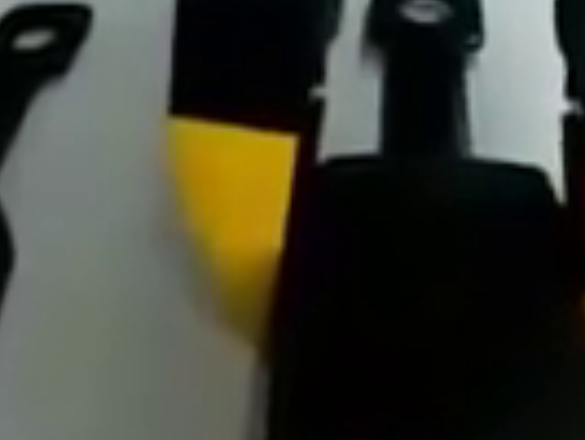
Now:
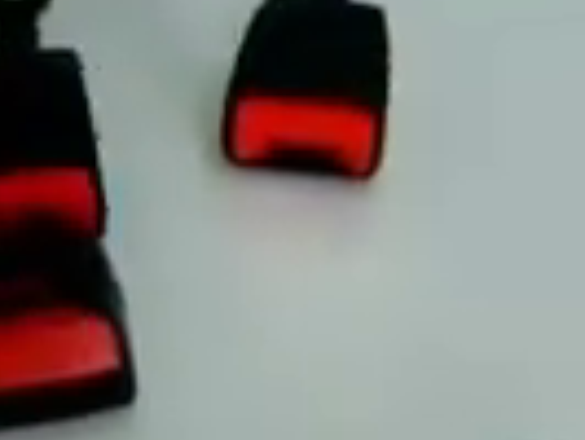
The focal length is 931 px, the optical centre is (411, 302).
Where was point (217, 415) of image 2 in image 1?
out of view
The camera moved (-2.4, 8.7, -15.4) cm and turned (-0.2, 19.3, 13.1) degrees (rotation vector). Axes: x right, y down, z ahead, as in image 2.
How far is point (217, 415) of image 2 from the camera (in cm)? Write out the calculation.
In image 1: out of view, so can't triangulate
Estimated depth ≈ 23.3 cm
